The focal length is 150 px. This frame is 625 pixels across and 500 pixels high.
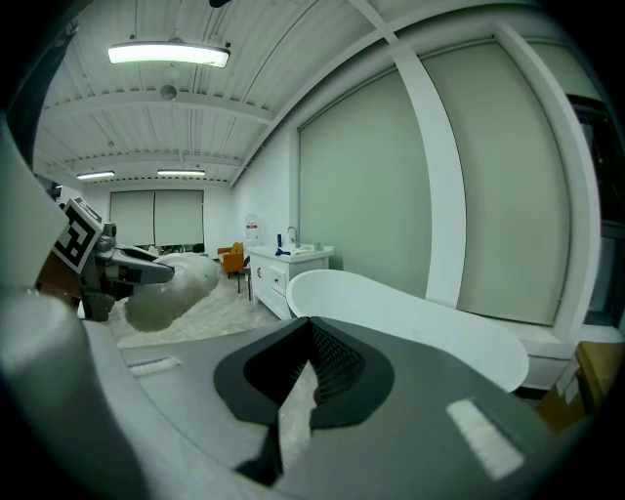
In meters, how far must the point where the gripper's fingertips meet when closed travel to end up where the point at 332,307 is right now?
0.986

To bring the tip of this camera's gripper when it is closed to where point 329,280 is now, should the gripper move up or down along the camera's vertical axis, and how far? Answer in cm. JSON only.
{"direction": "down", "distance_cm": 19.2}

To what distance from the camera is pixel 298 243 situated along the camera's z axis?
5.611 feet

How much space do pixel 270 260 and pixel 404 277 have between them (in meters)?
1.133

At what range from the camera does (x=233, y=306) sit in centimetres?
175.6

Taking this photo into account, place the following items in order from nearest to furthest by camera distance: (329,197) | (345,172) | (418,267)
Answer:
(418,267) → (345,172) → (329,197)

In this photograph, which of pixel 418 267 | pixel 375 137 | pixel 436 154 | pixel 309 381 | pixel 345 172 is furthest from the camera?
pixel 345 172

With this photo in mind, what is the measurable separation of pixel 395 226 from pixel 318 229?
870mm

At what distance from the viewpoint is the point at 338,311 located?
3.300 feet

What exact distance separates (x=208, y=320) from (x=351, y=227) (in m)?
1.820

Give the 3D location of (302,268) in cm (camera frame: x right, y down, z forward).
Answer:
(-7.4, 16.0, 118.1)

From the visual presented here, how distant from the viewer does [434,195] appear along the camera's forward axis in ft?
2.282

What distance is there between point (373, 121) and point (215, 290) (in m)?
3.103

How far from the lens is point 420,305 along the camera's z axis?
0.742 meters

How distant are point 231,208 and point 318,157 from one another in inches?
173.41

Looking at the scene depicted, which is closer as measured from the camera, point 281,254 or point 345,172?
point 281,254

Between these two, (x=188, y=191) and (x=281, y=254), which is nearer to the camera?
(x=281, y=254)

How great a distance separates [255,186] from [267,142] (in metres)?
0.911

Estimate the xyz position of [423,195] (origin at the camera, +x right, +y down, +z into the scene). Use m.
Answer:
(0.766, -0.359, 0.844)

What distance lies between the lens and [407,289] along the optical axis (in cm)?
97.9

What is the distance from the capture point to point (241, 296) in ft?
6.767

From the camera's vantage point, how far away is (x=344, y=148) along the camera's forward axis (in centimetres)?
130.1

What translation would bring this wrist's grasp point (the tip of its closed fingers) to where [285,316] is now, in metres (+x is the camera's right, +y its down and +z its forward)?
(-0.218, 0.546, 1.107)

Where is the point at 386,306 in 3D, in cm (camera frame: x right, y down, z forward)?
(50.1, 39.0, 89.7)

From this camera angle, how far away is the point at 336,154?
138.5cm

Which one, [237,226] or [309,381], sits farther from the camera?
[237,226]

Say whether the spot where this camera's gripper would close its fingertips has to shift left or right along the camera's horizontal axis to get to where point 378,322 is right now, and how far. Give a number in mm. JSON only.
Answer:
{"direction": "right", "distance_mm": 468}
